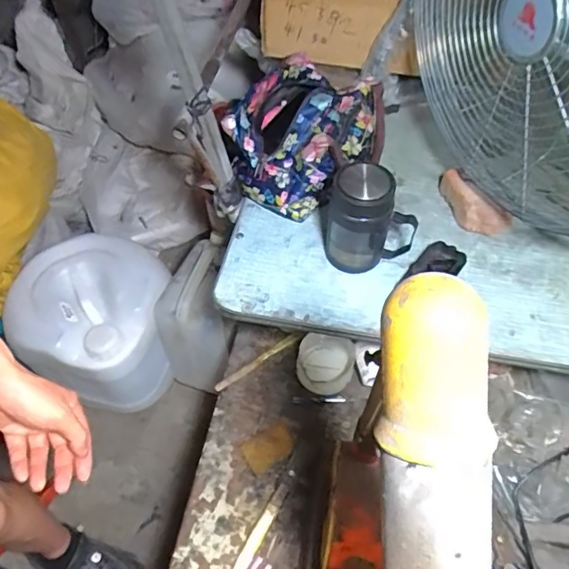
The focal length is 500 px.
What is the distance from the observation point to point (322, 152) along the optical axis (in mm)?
653

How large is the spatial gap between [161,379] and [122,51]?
832 millimetres

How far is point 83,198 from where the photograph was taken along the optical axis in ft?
4.684

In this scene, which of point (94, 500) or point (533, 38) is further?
point (94, 500)

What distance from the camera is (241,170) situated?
75.5 cm

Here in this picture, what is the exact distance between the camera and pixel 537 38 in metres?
0.522

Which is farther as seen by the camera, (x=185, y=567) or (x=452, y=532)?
(x=185, y=567)

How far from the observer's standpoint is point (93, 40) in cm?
147.2

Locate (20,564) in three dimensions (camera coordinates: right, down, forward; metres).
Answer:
(-0.530, 0.562, 1.022)

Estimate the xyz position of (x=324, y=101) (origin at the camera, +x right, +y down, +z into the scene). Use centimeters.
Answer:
(5.4, -24.6, 67.3)

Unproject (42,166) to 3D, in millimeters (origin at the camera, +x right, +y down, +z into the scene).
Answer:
(-508, -247, 1059)

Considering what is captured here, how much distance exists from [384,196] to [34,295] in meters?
0.772

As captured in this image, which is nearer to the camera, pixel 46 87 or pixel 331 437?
pixel 331 437

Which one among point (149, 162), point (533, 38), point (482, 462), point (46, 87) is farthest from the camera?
point (149, 162)

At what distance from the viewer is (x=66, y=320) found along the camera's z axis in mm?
972

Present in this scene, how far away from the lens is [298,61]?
755mm

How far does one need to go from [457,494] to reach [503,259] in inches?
20.36

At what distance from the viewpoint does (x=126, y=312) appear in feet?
3.228

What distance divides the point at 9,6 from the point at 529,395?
1703 millimetres

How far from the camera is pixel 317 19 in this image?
31.22 inches

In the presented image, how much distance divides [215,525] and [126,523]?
0.456 m

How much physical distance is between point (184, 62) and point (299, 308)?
13.24 inches

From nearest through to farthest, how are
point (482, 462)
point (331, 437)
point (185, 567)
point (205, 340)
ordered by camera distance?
point (482, 462)
point (185, 567)
point (331, 437)
point (205, 340)
